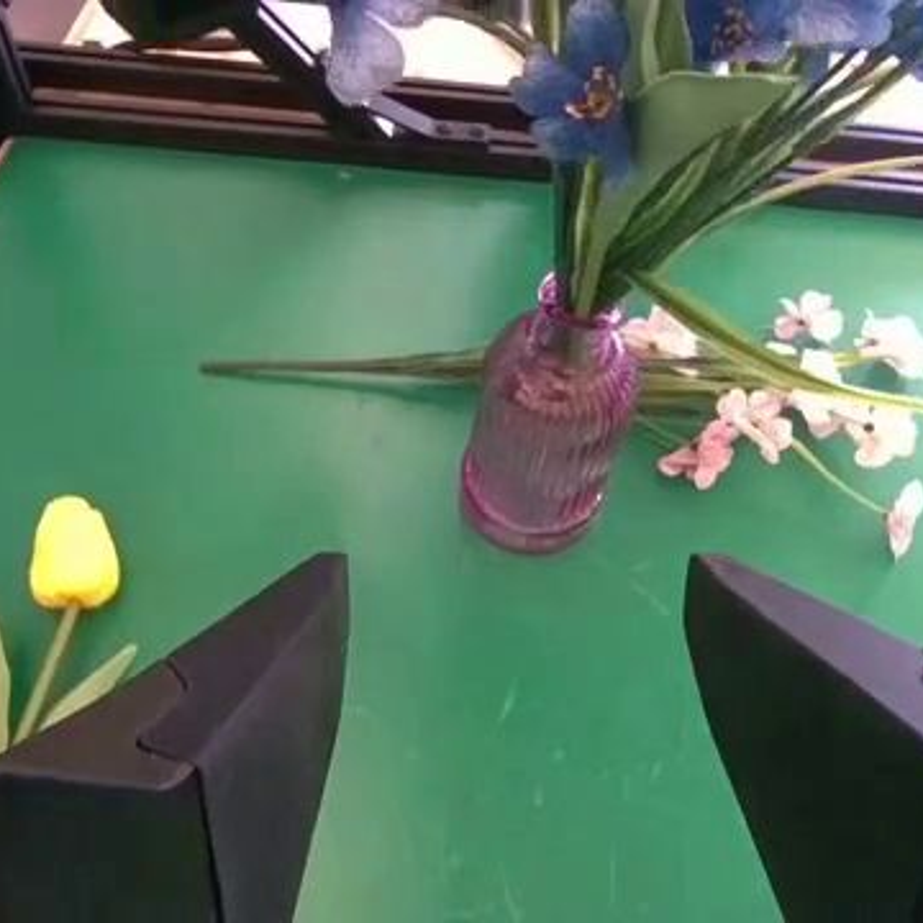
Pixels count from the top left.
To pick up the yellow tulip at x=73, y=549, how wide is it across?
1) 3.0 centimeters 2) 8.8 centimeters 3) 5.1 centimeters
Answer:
1)
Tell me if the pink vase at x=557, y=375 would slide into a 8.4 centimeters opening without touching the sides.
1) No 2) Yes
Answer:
2)
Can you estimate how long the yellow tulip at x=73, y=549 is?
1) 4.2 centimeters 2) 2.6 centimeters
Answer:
1)
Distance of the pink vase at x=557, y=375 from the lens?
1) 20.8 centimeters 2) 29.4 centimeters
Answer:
2)
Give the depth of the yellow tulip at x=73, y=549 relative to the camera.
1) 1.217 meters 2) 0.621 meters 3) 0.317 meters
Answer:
3)
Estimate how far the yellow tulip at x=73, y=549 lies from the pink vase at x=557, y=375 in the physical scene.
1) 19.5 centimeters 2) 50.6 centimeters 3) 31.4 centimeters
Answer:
1)
